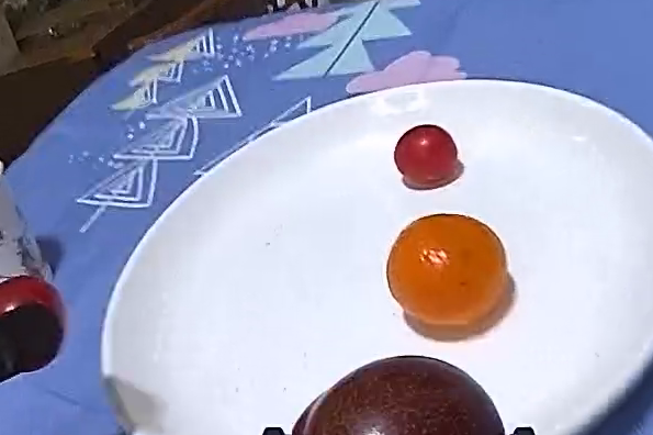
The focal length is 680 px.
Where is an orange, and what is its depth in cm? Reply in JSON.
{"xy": [449, 263], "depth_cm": 24.8}
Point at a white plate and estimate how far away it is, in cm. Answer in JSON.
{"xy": [247, 297], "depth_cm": 32.1}
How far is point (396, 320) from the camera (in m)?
0.285
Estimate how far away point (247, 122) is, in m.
0.474
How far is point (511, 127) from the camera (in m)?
0.342
